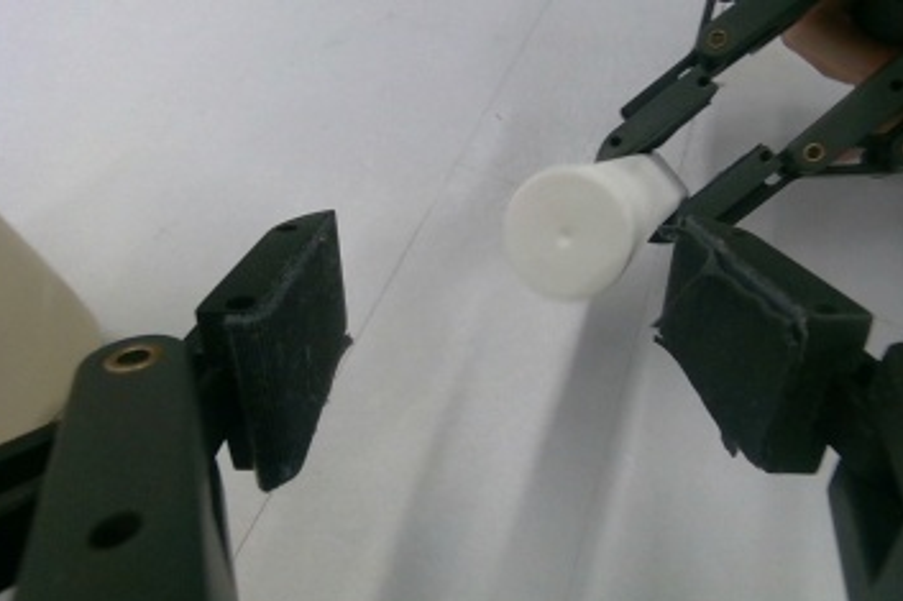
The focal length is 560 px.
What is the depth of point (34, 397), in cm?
15.2
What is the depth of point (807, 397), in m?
0.08
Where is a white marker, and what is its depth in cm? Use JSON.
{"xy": [587, 210], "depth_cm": 10.7}
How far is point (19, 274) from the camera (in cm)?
13.7
